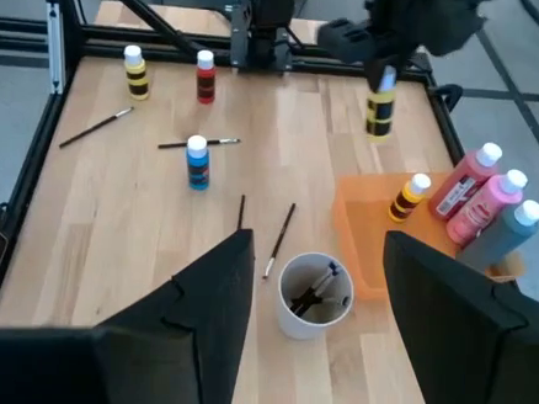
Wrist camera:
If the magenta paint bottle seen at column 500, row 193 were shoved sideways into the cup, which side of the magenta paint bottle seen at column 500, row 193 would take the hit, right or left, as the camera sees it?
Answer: left
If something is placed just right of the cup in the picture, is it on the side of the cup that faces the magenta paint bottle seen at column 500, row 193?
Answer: yes
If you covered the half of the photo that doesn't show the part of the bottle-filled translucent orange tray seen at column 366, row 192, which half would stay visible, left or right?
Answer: right
